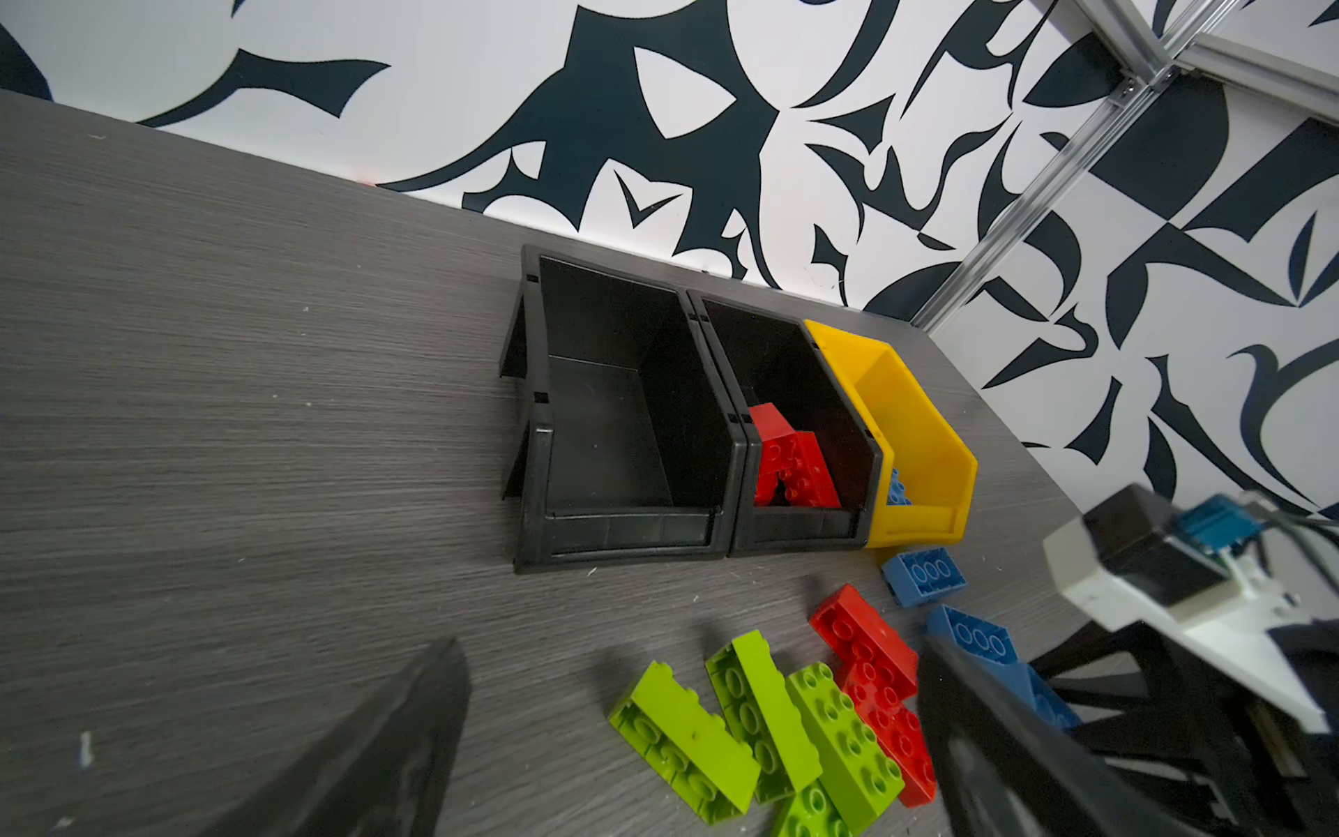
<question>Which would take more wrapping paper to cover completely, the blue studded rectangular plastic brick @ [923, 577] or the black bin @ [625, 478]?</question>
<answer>the black bin</answer>
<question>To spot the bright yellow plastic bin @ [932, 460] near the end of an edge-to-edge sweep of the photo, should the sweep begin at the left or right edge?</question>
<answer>left</answer>
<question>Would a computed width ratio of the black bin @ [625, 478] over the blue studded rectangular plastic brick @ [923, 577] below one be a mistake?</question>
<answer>yes</answer>
